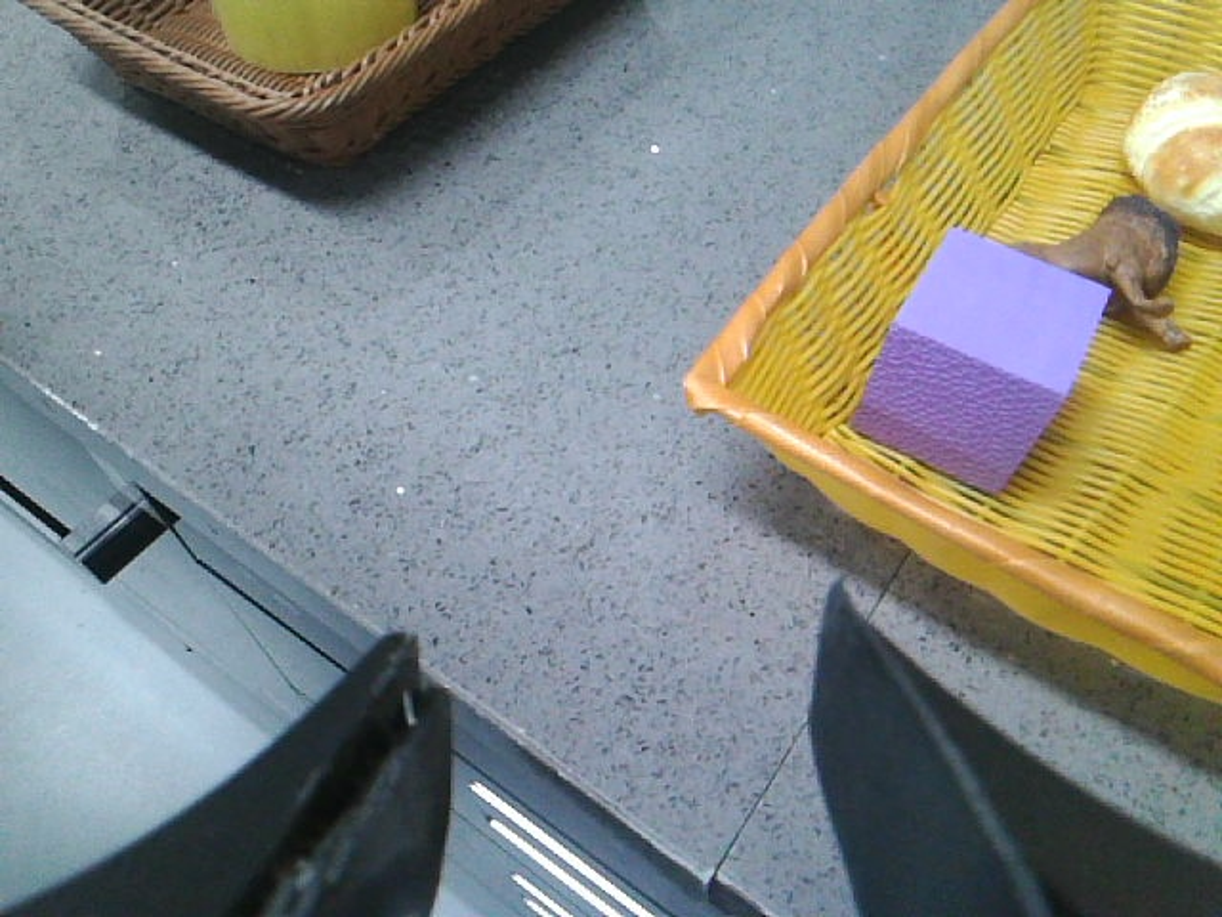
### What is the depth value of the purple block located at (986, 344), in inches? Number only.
12.3

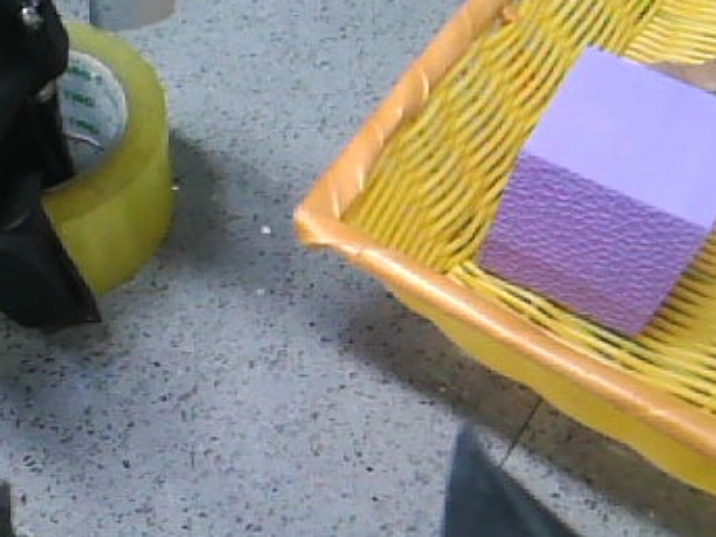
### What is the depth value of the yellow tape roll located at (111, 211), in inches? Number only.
14.0

